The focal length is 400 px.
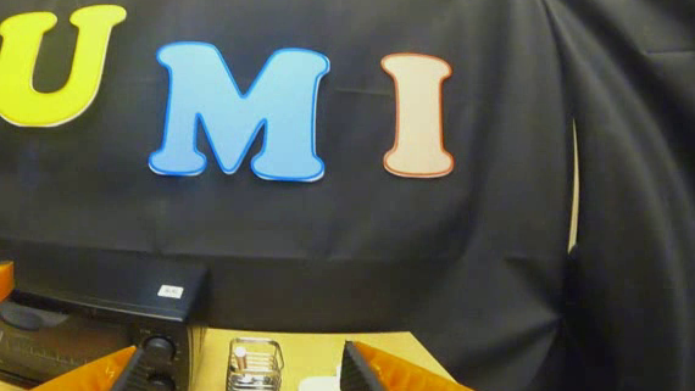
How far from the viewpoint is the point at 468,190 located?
0.844m

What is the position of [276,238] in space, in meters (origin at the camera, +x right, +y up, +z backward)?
(-0.137, -0.095, -0.750)

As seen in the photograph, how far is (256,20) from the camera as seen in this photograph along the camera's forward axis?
0.729 meters

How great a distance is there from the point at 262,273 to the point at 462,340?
0.499m

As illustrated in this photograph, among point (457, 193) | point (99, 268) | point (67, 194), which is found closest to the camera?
point (99, 268)

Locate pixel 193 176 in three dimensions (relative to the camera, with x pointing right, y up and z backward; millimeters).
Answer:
(-294, 43, -710)

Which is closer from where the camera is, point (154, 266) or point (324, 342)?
point (154, 266)

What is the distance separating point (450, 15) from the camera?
84.0 cm

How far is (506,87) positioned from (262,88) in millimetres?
574

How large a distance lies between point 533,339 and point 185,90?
40.39 inches

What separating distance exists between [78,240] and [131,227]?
12.6cm

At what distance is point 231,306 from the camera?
733 millimetres

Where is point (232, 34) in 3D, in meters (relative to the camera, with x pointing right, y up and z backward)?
(-0.219, 0.377, -0.717)

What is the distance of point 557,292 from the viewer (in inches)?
33.98

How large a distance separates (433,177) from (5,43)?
3.389 ft

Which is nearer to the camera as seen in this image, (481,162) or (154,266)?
(154,266)

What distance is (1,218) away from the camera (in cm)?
59.9

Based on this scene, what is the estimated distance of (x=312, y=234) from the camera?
0.767 meters

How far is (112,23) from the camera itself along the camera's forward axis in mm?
651

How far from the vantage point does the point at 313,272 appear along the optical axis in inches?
30.29

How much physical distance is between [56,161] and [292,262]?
54.5 cm

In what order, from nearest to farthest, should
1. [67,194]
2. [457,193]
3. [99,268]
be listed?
[99,268], [67,194], [457,193]
